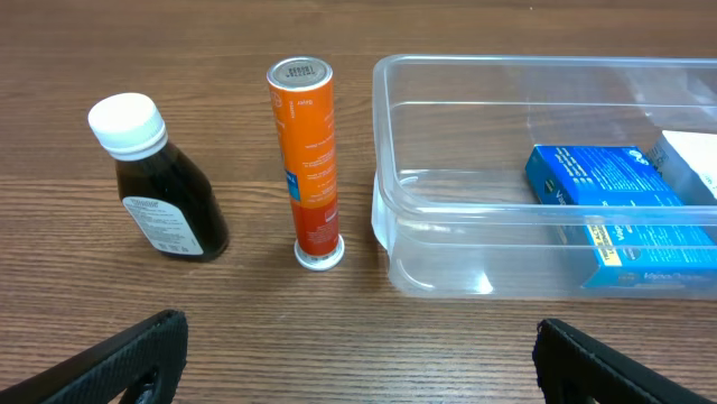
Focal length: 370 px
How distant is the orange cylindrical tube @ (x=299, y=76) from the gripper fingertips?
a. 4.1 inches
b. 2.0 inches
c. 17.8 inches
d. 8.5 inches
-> a. 4.1 inches
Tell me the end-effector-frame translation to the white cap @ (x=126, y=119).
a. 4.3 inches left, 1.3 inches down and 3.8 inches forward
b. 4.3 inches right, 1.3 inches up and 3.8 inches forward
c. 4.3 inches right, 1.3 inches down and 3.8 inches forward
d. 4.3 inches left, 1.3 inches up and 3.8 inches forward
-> d. 4.3 inches left, 1.3 inches up and 3.8 inches forward
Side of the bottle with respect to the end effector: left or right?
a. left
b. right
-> a. left
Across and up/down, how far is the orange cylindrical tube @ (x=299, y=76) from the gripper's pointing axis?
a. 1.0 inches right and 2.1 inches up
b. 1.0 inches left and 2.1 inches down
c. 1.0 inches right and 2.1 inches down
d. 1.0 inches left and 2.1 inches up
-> d. 1.0 inches left and 2.1 inches up
